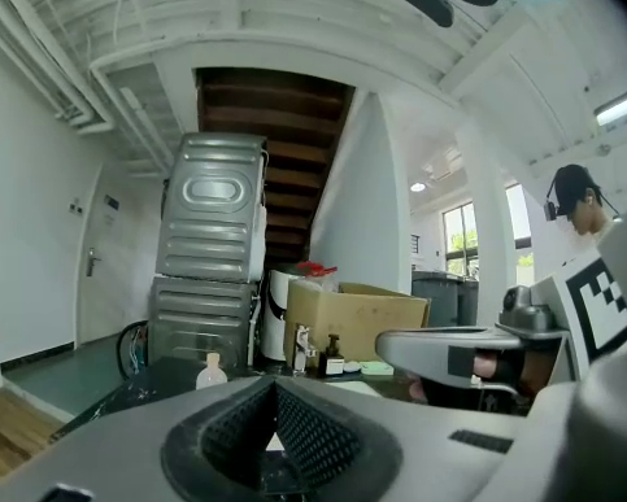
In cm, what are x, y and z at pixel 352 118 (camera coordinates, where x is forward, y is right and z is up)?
(170.8, 39.1, 122.4)

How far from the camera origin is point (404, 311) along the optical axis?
77.9cm

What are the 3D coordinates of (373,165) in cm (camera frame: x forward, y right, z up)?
(146.2, 45.7, 64.5)

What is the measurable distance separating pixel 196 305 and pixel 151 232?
2535 mm

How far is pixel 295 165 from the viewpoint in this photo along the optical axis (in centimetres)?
194.6

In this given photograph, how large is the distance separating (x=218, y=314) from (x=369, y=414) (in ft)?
2.980

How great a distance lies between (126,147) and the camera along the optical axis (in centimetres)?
163.9

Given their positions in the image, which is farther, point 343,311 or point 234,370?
point 343,311

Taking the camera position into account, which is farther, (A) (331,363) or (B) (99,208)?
(B) (99,208)

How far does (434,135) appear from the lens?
198.8cm

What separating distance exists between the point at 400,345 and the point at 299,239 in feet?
8.136

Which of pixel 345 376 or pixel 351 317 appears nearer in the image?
pixel 345 376

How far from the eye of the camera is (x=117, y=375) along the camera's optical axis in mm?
930

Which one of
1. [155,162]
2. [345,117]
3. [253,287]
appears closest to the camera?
[253,287]

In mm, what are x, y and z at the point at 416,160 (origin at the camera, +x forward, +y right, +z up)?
(2470, 1365, 1206)

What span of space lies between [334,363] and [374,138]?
1566 millimetres

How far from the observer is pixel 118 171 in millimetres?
1706

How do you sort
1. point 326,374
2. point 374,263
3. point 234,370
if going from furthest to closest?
point 374,263, point 326,374, point 234,370

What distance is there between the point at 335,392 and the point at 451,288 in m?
1.655

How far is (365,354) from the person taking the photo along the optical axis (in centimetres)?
72.1

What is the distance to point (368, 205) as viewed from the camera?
4.899 ft

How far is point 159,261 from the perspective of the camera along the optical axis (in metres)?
0.756

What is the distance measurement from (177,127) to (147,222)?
1.529m
